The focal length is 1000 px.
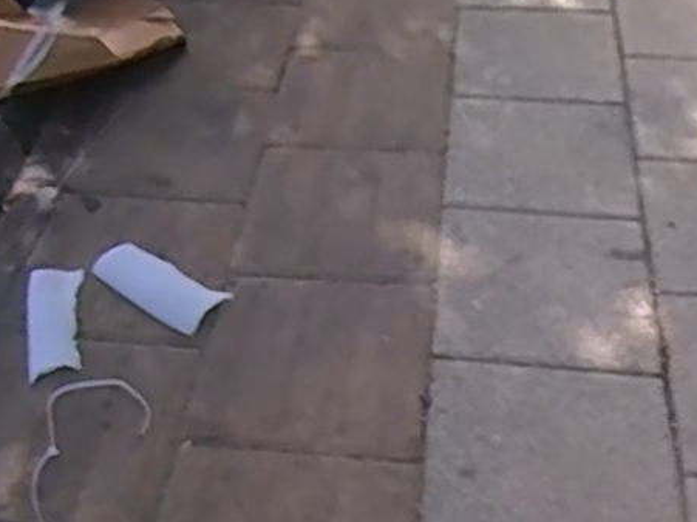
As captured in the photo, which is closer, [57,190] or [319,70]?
[57,190]

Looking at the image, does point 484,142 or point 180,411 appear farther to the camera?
point 484,142

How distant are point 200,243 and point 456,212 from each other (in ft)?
1.058

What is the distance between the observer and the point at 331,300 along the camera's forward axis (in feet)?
3.737

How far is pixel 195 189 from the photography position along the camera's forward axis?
1.302 meters

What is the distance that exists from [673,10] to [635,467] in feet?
2.867

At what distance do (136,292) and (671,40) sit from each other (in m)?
0.898

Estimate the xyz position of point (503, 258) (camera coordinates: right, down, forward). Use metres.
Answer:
(0.184, -0.003, 1.196)

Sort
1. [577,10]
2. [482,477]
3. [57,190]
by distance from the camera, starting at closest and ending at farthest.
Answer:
[482,477] < [57,190] < [577,10]

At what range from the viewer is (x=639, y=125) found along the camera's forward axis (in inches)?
54.65

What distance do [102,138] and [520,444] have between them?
72.2 centimetres

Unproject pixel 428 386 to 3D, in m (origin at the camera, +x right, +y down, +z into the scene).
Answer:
(0.085, 0.134, 1.062)

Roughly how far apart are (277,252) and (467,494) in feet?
1.295

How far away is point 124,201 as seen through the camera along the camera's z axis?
1283mm

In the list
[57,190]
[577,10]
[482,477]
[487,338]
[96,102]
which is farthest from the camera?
[577,10]

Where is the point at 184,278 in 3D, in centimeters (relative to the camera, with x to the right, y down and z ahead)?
(-19.0, 2.1, 115.1)

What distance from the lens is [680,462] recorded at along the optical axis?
99.0 cm

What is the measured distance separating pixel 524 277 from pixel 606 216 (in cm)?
15.8

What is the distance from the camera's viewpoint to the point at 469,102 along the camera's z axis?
142.1cm

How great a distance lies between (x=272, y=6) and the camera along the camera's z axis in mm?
1618

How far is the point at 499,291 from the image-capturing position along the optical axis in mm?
1157

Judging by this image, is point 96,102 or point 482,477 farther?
point 96,102

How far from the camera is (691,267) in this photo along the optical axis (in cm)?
118.7
